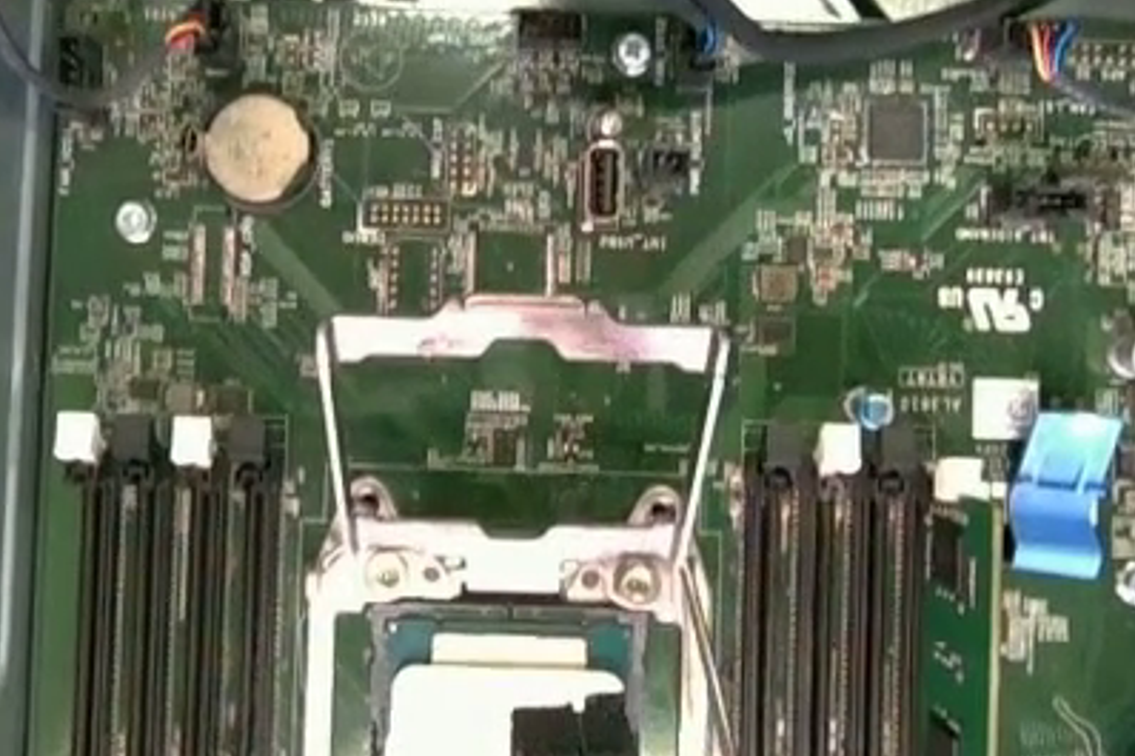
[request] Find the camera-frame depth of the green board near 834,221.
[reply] About 219 millimetres
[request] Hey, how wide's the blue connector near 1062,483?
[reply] About 16 millimetres
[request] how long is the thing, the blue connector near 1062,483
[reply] About 30 millimetres
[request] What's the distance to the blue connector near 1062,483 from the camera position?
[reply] About 213 millimetres
